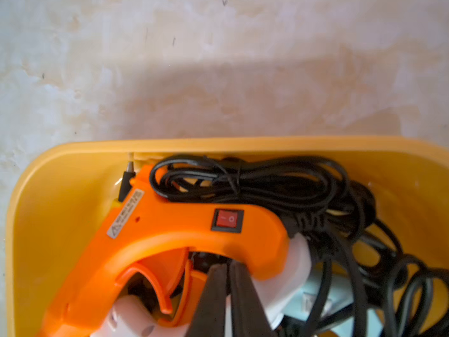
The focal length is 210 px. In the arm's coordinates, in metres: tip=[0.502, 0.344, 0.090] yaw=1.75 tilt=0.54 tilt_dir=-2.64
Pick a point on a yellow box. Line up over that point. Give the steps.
Yellow box: pixel (50, 201)
Spot straight below the gripper: (243, 234)
Error right in the image: about -0.122 m
Error up in the image: about 0.026 m
Image right, in the arm's axes = (cos(yaw), sin(yaw)) = (cos(1.75), sin(1.75)) = (-0.178, 0.984)
Image up, in the arm's axes = (-sin(yaw), cos(yaw)) = (-0.984, -0.178)
Move = error right * image right + error up * image up = -0.122 * (-0.178, 0.984) + 0.026 * (-0.984, -0.178) = (-0.004, -0.125) m
New position = tip + move = (0.502, 0.344) + (-0.004, -0.125) = (0.498, 0.219) m
Distance to move = sqrt((-0.004)^2 + (-0.125)^2) = 0.125 m
Lined up already (within 0.02 m)? 0.125 >= 0.02, so no
